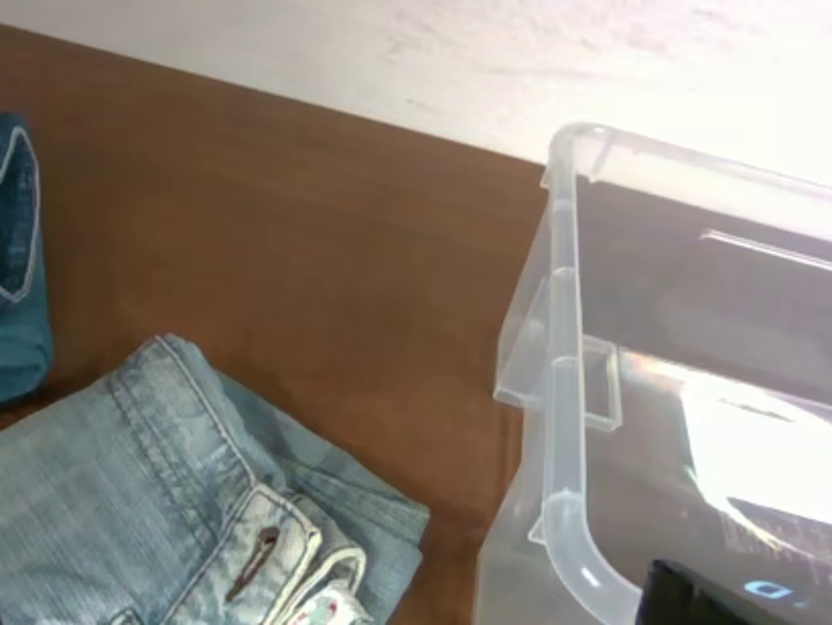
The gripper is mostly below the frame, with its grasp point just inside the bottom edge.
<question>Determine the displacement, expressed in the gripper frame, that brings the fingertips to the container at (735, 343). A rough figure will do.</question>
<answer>right: 26 cm, down: 10 cm, forward: 31 cm</answer>
